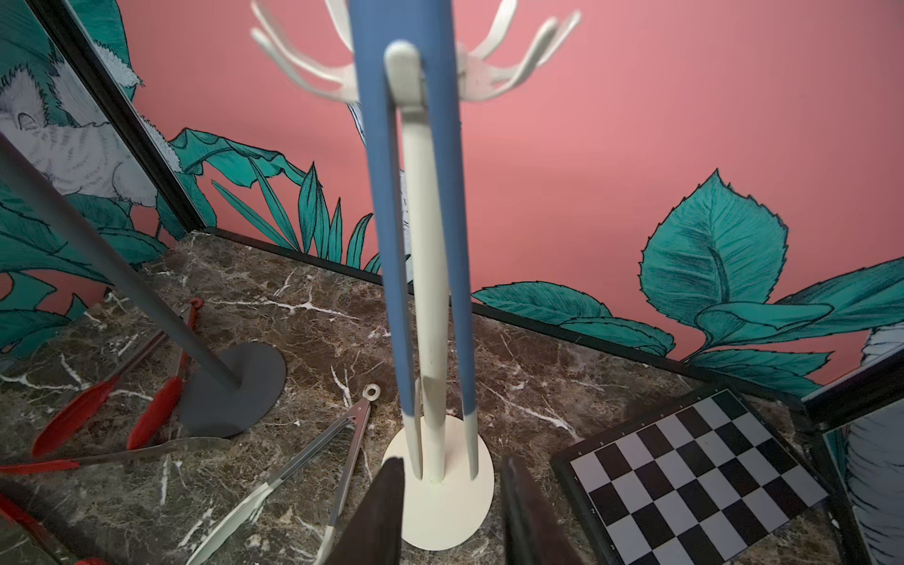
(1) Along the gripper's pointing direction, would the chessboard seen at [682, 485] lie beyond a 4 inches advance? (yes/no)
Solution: Yes.
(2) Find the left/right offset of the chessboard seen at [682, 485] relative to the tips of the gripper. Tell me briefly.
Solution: Close to 10.5 inches to the right.
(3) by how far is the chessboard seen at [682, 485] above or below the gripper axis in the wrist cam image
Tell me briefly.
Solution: About 10.2 inches down.
